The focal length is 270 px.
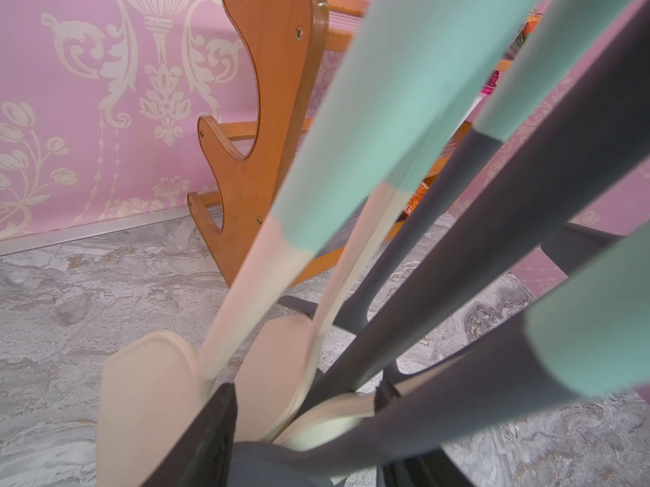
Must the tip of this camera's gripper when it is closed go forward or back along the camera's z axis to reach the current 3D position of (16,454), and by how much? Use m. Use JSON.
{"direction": "forward", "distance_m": 0.109}

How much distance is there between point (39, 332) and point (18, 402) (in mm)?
60

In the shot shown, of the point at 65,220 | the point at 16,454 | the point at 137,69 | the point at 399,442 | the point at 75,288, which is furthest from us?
the point at 65,220

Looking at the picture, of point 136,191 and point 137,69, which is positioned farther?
point 136,191

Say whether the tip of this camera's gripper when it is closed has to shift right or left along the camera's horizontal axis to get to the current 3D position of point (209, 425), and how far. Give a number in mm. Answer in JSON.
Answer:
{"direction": "left", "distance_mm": 24}

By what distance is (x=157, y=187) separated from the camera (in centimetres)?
38.0

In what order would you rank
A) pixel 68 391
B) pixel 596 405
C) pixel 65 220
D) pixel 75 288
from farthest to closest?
pixel 596 405 → pixel 65 220 → pixel 75 288 → pixel 68 391

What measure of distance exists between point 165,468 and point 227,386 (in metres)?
0.03

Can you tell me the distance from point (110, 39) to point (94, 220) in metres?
0.23

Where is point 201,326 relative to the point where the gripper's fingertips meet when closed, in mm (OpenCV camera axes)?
(-140, 43, 218)

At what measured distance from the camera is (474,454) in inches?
13.31

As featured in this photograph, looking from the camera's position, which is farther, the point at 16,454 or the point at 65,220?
the point at 65,220

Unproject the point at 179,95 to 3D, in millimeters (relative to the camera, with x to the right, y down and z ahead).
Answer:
(-175, -165, 312)

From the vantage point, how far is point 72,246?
316 millimetres

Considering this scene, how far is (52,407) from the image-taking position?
8.96 inches

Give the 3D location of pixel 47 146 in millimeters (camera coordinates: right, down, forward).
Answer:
(-297, -97, 269)

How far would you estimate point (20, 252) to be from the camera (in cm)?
29.2

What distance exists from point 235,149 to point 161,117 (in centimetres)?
15.1

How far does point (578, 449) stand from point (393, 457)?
0.50m

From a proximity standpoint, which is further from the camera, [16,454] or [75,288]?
[75,288]

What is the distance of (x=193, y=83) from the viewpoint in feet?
1.02

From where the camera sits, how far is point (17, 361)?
0.24 meters

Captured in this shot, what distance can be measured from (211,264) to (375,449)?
34.2 cm

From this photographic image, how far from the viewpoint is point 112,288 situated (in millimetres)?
304

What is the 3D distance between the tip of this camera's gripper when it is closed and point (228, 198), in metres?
0.22

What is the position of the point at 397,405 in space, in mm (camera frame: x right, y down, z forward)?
(17, 37, 68)

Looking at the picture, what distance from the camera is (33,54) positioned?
219 millimetres
